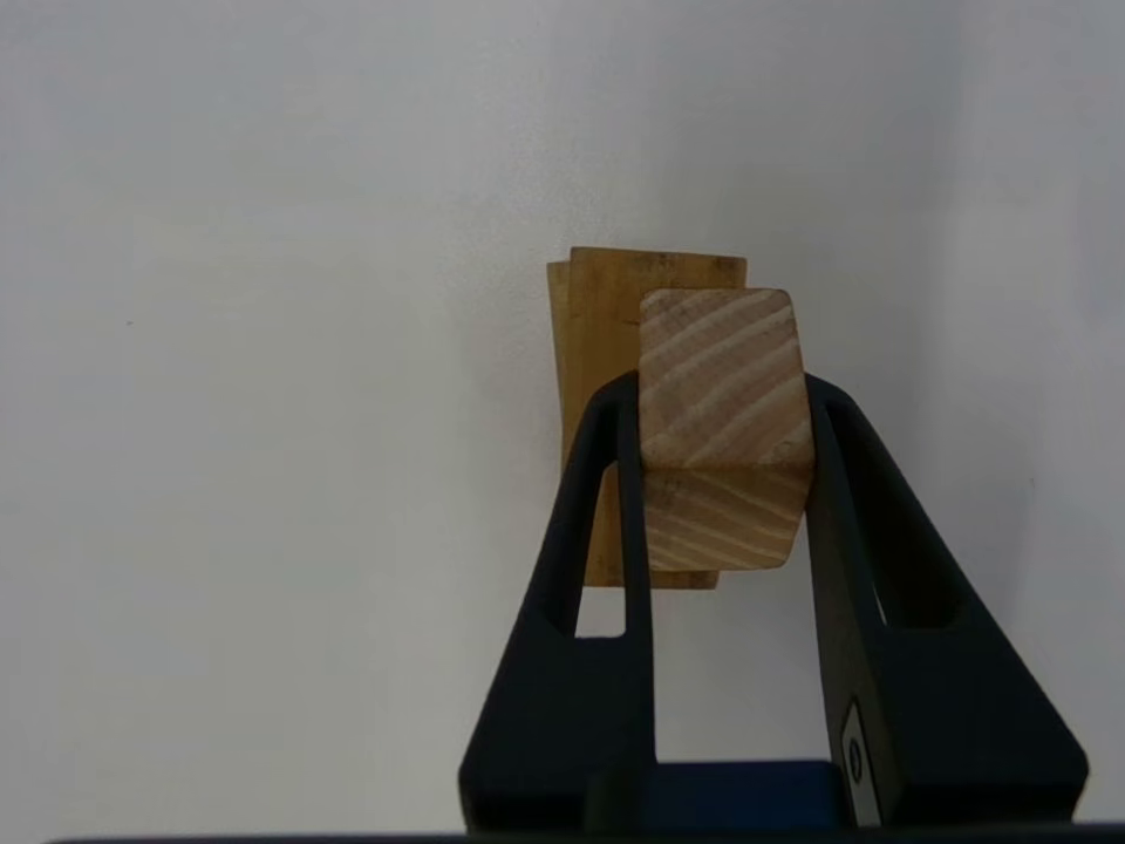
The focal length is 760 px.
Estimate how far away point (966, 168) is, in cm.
16.2
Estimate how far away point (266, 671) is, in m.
0.183
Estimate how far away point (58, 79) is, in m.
0.151
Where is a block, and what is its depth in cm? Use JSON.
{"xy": [723, 400], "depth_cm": 11.1}
